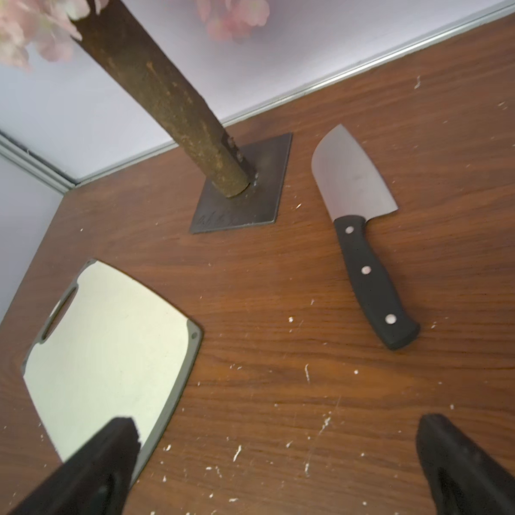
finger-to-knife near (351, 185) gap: 28.7 cm
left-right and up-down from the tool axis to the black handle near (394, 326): 10.0 cm right, 6.0 cm down
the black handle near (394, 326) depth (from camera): 23.1 cm
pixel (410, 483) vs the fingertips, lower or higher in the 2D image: lower
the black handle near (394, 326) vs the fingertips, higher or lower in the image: higher
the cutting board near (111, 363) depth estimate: 39.2 cm
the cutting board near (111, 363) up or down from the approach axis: down
